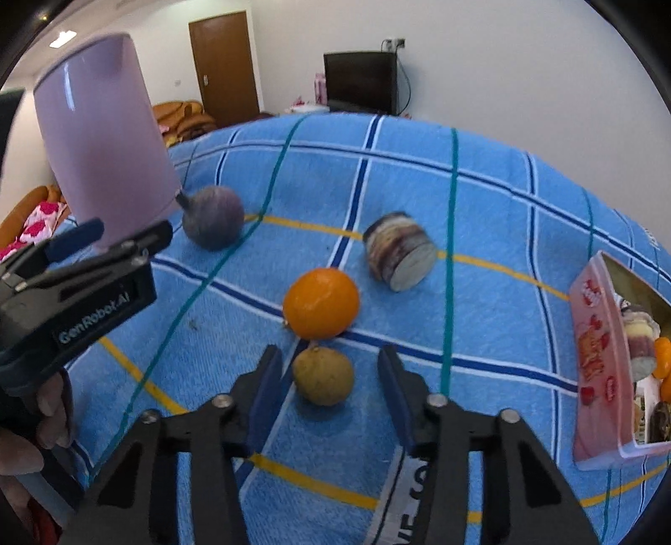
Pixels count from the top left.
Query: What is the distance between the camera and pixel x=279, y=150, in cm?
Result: It's roughly 21.9 cm from the lens.
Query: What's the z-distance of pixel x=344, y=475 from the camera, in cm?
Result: 8.9 cm from the camera.
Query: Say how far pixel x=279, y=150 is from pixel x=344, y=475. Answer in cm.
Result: About 25.5 cm.
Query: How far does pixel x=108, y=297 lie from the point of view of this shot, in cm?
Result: That's 6.9 cm.
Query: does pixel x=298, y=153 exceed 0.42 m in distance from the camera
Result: No
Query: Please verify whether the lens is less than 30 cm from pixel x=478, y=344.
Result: Yes
